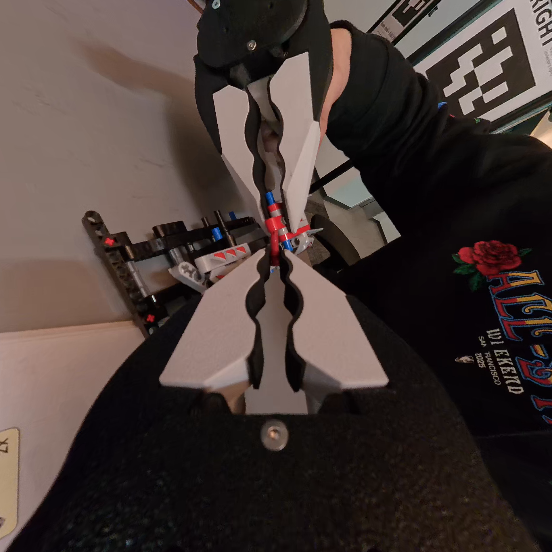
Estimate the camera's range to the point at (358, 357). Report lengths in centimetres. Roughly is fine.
7 centimetres.
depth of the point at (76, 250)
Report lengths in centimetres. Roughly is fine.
14 centimetres.
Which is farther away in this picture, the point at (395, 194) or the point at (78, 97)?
The point at (395, 194).
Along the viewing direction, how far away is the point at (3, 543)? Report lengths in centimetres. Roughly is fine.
9 centimetres.
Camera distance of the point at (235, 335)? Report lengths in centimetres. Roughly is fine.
8 centimetres.
